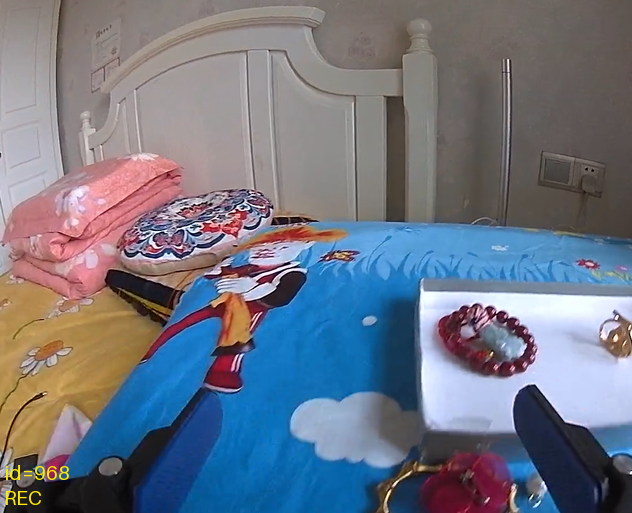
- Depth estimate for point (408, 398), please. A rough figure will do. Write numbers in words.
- Nine inches
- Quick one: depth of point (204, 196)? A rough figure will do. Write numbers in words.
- Thirty-five inches
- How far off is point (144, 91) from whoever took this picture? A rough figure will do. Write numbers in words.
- Forty-four inches
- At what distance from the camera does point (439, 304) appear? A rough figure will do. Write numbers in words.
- Eleven inches
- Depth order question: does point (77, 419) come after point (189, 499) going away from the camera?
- Yes
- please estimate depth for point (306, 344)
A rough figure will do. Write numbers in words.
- Eleven inches
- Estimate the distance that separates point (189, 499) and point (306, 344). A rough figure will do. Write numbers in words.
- Six inches
